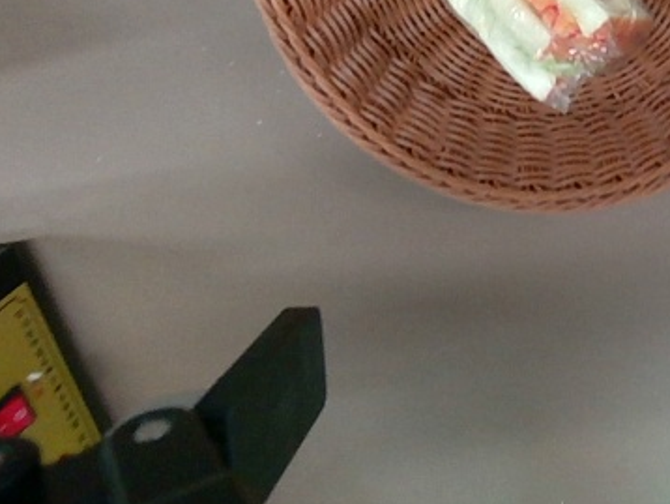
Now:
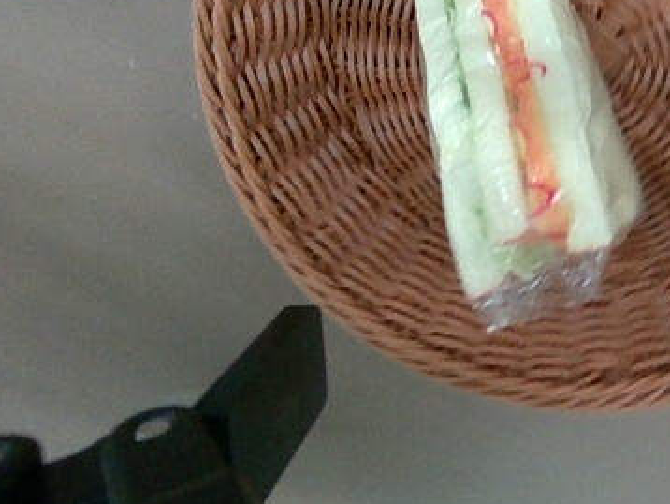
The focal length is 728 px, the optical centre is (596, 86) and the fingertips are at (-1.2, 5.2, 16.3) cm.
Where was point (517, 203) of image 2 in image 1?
[536, 25]
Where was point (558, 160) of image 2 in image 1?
out of view
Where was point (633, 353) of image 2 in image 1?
[669, 132]
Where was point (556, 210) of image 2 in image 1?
[563, 15]
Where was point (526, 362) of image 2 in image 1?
[594, 173]
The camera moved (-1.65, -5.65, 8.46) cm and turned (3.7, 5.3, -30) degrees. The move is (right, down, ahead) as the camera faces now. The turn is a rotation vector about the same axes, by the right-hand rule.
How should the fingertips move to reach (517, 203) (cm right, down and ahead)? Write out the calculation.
In image 1: (536, 25)
Lens distortion: small
Corrected for the turn = (536, 25) rotated by (-3.7, -5.3, 30) degrees = (498, 30)
Disparity in y = 30 − 203 = -173 px
Pixels from centre = 30 − 86 = -56 px
Depth = (focal length × move down − pixels from centre × move ahead) ÷ disparity = (728 × (-5.65) − (-56) × 8.46) ÷ (-173) = (-4113.2 − (-473.76)) ÷ (-173) = -3639.44 ÷ (-173) = 21.0 cm
Right of the camera = (x − centre x) × depth ÷ focal length = (517 − 596) × 21.0 ÷ 728 = -2.3 cm
Down from the camera = (y − centre y) × depth ÷ focal length = (203 − 86) × 21.0 ÷ 728 = 3.4 cm
Offset = (right, down, depth) − fingertips = (-2.3, 3.4, 21.0) − (-1.2, 5.2, 16.3) = (-1.1, -1.8, 4.7) cm
Between the fingers? no
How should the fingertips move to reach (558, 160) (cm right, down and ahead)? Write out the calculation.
In image 1: out of view, so can't triangulate
Depth ≈ 21.8 cm
Right of the camera = (x − centre x) × depth ÷ focal length = (558 − 596) × 21.8 ÷ 728 = -1.1 cm
Down from the camera = (y − centre y) × depth ÷ focal length = (160 − 86) × 21.8 ÷ 728 = 2.2 cm
Offset = (right, down, depth) − fingertips = (-1.1, 2.2, 21.8) − (-1.2, 5.2, 16.3) = (0.1, -3.0, 5.5) cm
Between the fingers? no
